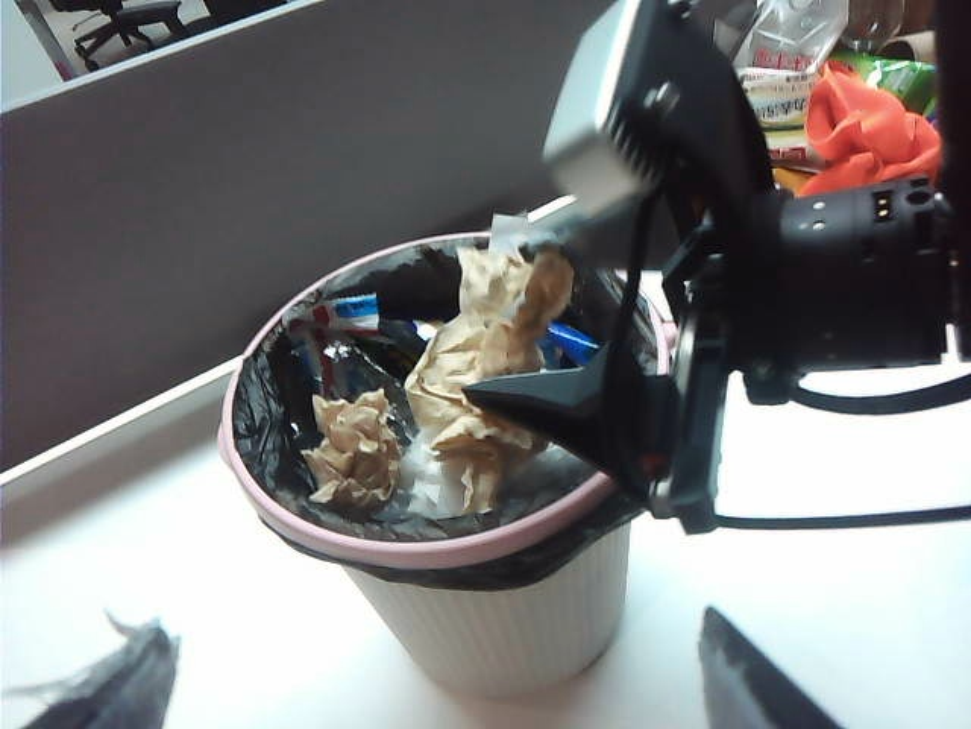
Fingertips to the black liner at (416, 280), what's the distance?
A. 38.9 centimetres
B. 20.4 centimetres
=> A. 38.9 centimetres
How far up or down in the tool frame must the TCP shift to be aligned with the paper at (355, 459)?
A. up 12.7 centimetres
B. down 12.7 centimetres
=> B. down 12.7 centimetres
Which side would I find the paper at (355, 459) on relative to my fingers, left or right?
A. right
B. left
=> B. left
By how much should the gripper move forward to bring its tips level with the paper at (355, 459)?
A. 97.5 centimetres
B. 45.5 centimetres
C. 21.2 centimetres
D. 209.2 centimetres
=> C. 21.2 centimetres
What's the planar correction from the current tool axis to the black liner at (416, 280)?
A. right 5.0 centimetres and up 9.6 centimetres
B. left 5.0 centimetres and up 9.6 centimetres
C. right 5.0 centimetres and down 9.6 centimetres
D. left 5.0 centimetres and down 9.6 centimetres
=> D. left 5.0 centimetres and down 9.6 centimetres
